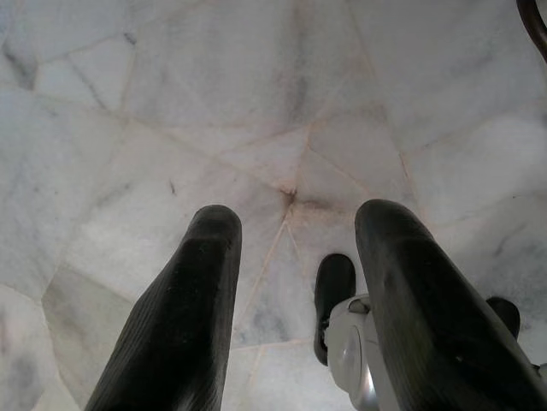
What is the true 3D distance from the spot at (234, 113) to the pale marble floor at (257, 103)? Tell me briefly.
Straight line: 1.9 in.
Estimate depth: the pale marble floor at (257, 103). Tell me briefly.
Around 26.4 in.
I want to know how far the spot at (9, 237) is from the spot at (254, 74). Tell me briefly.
About 23.4 in apart.
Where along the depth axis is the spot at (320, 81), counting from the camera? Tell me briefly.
It's roughly 26.1 in from the lens.
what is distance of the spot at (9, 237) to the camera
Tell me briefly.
Depth: 27.6 in.
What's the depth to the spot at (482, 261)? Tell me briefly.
Close to 24.6 in.
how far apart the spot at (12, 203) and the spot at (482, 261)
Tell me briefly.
Looks like 36.4 in.
